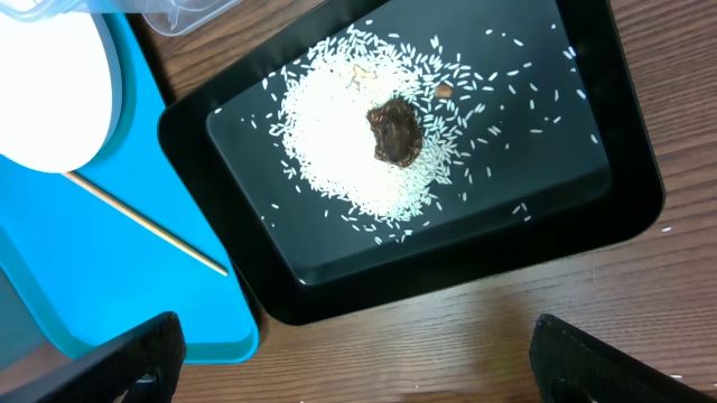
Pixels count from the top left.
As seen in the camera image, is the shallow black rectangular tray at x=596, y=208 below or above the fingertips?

Above

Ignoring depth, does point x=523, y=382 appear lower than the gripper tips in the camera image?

Yes

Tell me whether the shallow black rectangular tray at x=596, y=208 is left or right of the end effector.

Right

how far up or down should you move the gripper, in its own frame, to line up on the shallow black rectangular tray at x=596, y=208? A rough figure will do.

Down: 30mm

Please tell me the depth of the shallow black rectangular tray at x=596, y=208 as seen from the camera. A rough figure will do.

232mm

